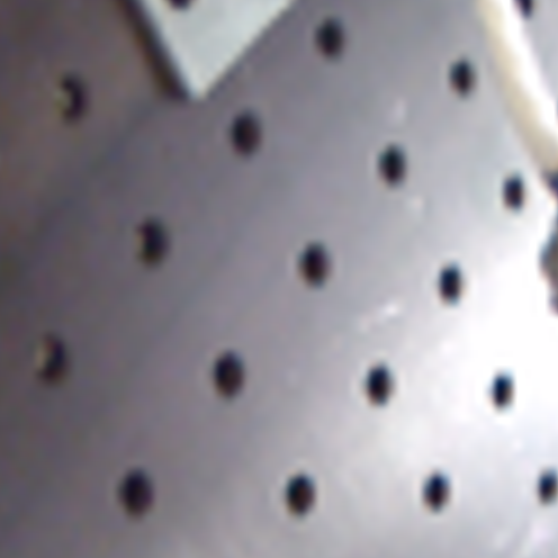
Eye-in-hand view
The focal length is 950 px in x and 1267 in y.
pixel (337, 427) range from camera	18.2 cm
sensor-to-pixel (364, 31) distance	18.3 cm
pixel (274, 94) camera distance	17.4 cm
